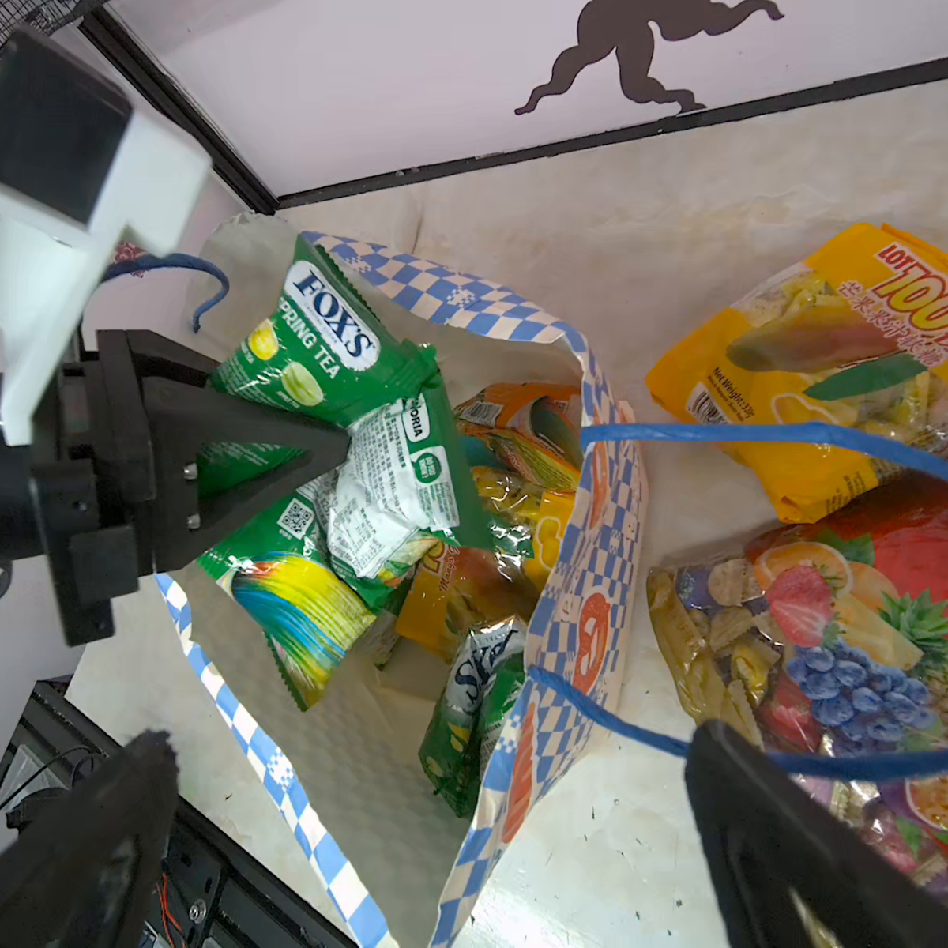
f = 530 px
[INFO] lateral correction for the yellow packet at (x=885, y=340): right
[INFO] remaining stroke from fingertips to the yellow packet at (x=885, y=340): 23.5 centimeters
